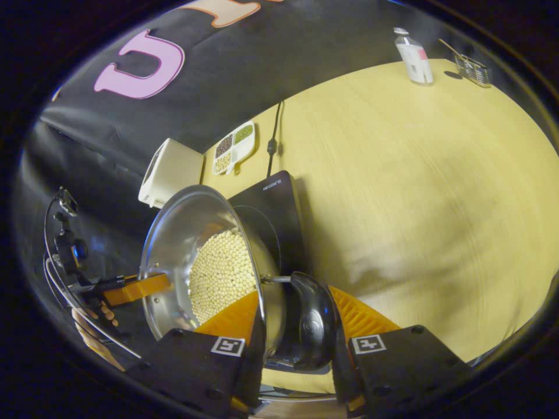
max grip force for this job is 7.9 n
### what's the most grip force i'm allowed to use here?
the grip force limit is 7.9 n.

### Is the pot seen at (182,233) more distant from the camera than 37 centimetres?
No

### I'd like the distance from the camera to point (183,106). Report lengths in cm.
41.7

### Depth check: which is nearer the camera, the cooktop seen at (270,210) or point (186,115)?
cooktop seen at (270,210)

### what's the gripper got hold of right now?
the black handle of a metal pan

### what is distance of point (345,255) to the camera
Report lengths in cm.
24.8

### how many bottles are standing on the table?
there's one bottle on the table.

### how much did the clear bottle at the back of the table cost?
i can't tell what the bottle cost from a photo.

